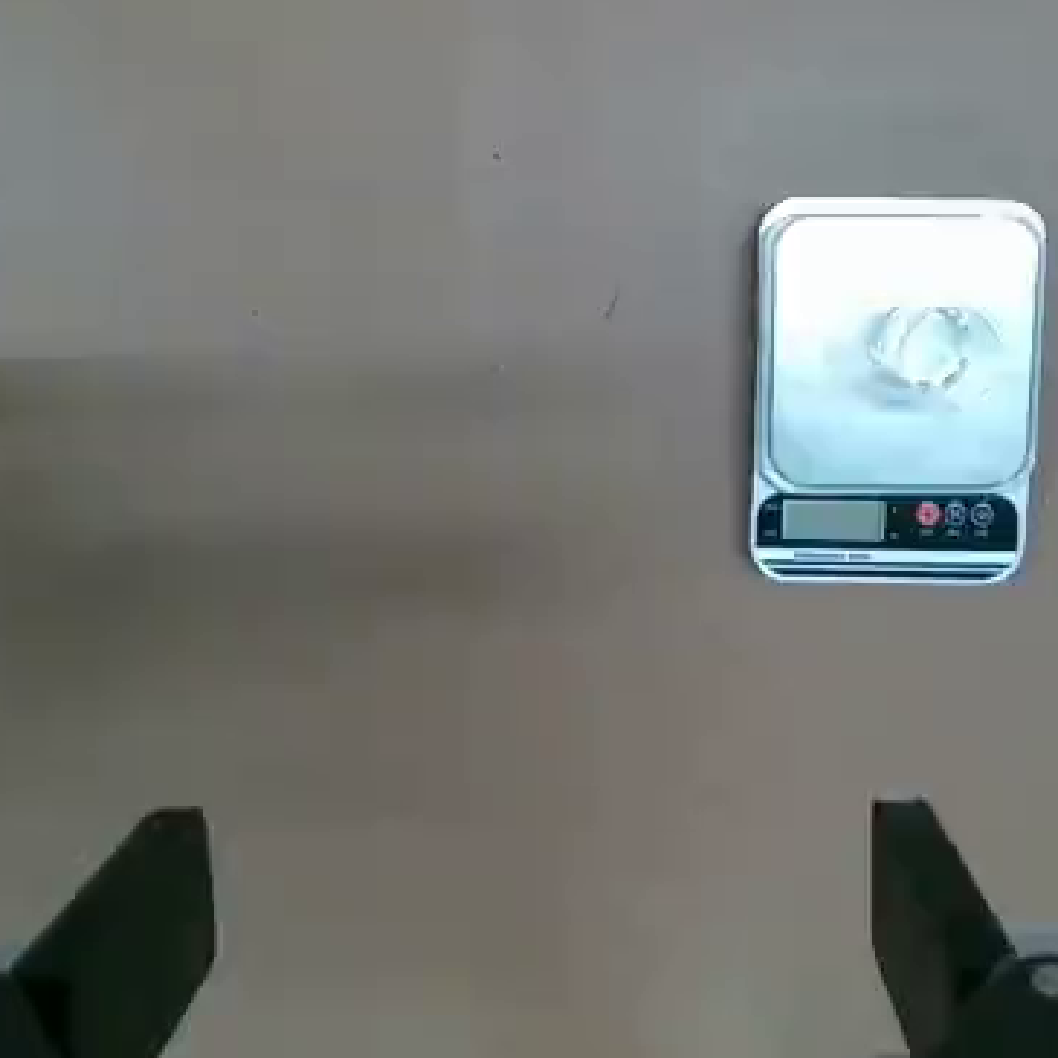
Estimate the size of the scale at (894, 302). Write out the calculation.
True span ≈ 20.2 cm
Edge pixels: (891, 581), (903, 199)
Apparent span = √((903 − 891)² + (581 − 199)²) = 382 px
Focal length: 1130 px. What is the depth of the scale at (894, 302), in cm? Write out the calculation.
Depth = focal length × true span ÷ apparent span = 1130 × 20.2 ÷ 382 = 59.8 cm
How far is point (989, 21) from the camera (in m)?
0.58
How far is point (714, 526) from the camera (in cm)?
62.0
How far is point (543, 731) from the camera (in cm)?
63.8
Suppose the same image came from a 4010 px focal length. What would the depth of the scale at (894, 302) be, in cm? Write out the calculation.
Depth = focal length × true span ÷ apparent span = 4010 × 20.2 ÷ 382 = 212.0 cm
